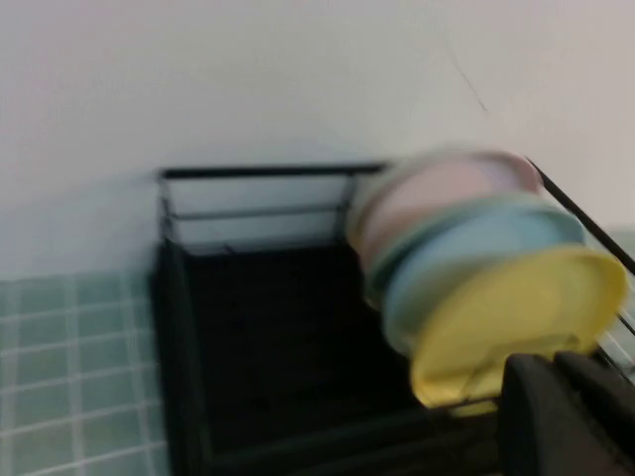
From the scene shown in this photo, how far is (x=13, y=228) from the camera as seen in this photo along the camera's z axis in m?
0.54

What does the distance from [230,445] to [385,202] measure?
0.25 meters

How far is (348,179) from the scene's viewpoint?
2.077 ft

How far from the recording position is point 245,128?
0.55 m

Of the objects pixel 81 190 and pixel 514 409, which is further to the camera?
pixel 81 190

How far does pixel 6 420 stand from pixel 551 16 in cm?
58.2

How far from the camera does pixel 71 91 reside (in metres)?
0.47

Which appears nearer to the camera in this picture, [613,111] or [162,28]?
[162,28]

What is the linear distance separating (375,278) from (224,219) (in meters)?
0.18

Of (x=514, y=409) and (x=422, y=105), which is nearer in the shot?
(x=514, y=409)

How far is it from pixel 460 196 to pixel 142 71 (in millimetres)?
294

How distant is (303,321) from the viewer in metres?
0.59

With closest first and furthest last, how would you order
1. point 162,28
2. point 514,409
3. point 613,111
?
point 514,409
point 162,28
point 613,111

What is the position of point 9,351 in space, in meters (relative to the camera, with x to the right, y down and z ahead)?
(-0.265, 0.092, 0.519)

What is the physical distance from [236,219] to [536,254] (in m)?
0.30

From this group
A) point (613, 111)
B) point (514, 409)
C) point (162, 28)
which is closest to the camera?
point (514, 409)

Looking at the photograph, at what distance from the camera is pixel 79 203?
21.31 inches

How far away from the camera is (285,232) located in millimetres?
662

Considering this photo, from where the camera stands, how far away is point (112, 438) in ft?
1.55

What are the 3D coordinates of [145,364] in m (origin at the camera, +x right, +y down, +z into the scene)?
(-0.152, 0.105, 0.528)

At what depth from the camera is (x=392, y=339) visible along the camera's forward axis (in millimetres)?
523

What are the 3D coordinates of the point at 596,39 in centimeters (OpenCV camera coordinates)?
(27.4, -20.3, 60.2)

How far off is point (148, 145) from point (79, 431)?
24.0cm
